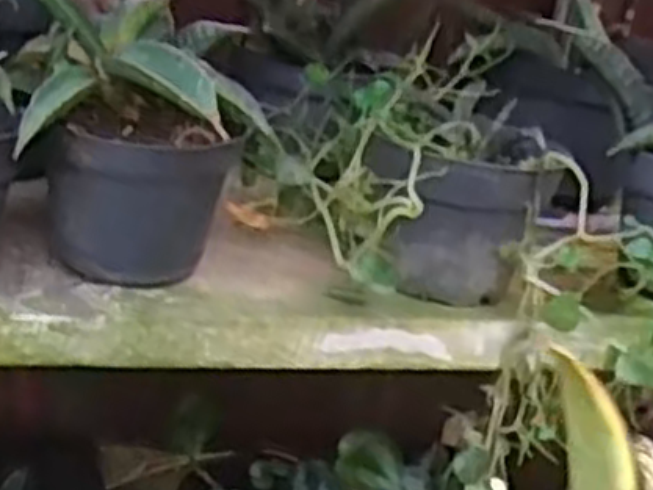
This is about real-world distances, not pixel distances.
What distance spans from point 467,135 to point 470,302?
0.109 metres

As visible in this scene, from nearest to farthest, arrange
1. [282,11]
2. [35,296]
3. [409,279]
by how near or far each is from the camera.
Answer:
[35,296] → [409,279] → [282,11]

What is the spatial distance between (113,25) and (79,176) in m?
0.087

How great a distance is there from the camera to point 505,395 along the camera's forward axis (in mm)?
709

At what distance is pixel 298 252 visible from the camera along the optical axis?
73.2 cm

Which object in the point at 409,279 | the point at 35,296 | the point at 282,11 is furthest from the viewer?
the point at 282,11

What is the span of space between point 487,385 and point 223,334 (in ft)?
0.630

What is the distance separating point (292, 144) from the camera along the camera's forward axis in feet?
2.322

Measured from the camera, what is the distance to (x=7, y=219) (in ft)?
2.157

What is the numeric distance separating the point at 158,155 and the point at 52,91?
69mm

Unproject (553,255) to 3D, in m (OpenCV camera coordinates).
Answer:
(0.137, 0.006, 0.692)

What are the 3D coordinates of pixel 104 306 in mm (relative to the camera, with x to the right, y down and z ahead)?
(-130, 36, 621)

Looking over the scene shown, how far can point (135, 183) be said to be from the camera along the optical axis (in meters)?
0.606

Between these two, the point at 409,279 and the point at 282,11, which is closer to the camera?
the point at 409,279

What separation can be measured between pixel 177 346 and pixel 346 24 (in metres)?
0.344

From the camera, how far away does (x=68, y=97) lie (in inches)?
22.42

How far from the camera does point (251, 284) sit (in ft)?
2.211

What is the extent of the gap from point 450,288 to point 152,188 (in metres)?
0.201

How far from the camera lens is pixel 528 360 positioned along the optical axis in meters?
0.695

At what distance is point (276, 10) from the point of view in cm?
85.5

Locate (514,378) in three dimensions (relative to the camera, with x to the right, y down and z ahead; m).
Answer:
(0.115, 0.083, 0.701)
